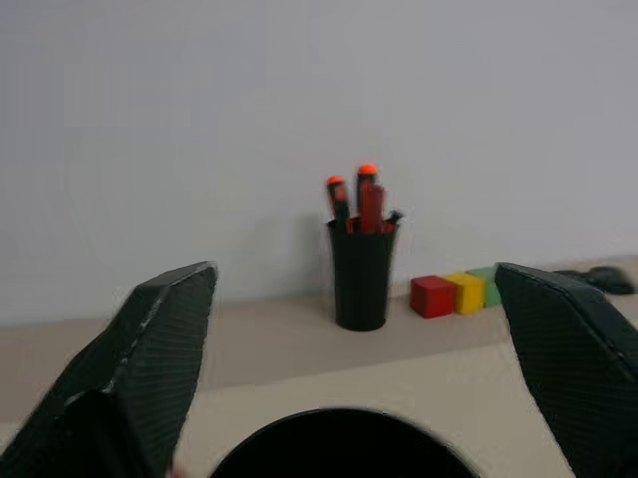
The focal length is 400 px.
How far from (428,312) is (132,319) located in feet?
1.493

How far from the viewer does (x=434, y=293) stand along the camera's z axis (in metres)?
0.483

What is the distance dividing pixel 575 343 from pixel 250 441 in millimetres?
106

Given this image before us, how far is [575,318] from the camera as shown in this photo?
69 mm

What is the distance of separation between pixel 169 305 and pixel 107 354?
1.5cm

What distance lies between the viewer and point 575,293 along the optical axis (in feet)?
0.239

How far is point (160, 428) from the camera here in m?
0.068

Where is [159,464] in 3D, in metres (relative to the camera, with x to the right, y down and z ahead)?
(-0.028, 0.039, 0.067)

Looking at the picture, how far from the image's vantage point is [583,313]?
0.068 m

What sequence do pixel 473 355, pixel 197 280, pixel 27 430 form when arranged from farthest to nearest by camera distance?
pixel 473 355, pixel 197 280, pixel 27 430

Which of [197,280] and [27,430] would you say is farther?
[197,280]

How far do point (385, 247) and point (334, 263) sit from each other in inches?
2.42

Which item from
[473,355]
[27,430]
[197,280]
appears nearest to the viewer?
[27,430]

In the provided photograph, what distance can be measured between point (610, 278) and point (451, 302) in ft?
0.835

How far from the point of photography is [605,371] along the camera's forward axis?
0.204ft

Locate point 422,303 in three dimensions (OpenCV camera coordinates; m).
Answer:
(0.126, 0.077, 0.492)

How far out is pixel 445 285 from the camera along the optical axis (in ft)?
1.605

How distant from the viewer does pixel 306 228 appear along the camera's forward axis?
0.534m

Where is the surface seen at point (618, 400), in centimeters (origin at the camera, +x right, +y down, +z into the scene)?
(4.6, 2.5, 6.0)

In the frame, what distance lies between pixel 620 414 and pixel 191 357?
77 millimetres

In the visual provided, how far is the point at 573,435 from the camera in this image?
0.072m

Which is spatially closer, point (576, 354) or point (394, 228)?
point (576, 354)
